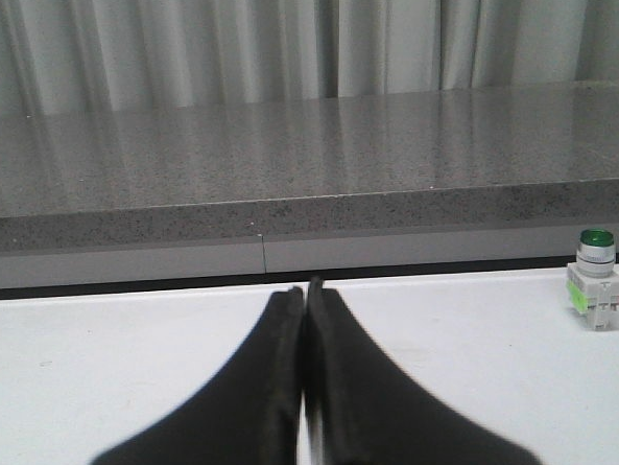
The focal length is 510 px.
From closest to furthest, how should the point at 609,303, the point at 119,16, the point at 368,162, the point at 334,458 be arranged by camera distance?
the point at 334,458 < the point at 609,303 < the point at 368,162 < the point at 119,16

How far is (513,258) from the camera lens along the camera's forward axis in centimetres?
54.0

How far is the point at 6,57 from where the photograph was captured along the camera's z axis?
1.085 m

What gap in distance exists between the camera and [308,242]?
20.99 inches

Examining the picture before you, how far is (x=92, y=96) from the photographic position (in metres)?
1.136

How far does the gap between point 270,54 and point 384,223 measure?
711 mm

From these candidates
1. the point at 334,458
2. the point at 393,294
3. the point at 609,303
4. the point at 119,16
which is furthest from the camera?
the point at 119,16

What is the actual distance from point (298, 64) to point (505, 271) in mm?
730

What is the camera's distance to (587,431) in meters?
0.345

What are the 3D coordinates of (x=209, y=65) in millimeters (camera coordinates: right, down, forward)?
(-221, -369, 1113)

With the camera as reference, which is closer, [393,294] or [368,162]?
[393,294]

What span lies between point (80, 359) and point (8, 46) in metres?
0.930

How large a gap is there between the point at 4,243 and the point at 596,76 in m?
1.209

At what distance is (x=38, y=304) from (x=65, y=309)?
38 millimetres

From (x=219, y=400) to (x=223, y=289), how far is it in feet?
1.562

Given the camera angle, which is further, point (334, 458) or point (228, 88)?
point (228, 88)

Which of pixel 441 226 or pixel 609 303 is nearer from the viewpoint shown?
pixel 609 303

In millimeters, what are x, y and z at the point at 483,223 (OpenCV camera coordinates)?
(175, -10, 518)

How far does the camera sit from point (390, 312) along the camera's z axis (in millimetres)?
484

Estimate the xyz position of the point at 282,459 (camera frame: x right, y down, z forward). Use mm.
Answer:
(-4, 29, 68)

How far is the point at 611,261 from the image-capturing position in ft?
1.371

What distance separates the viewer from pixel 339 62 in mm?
1080

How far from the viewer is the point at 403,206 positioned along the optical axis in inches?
20.07
